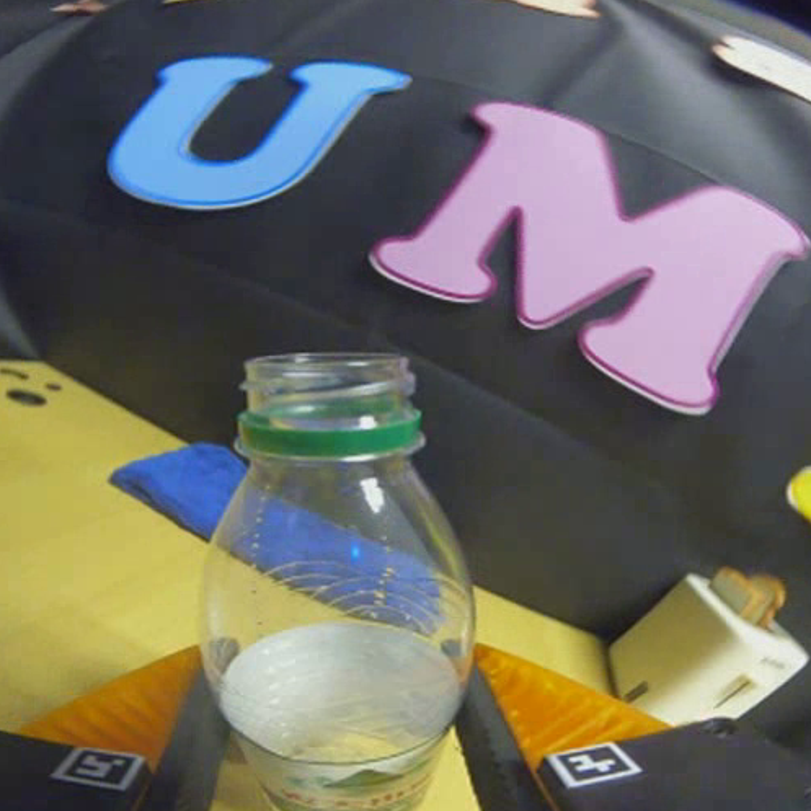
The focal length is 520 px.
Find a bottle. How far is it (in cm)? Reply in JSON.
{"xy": [338, 588], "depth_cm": 9.7}
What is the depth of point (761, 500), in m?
0.440
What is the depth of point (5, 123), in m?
0.383
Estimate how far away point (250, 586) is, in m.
0.100
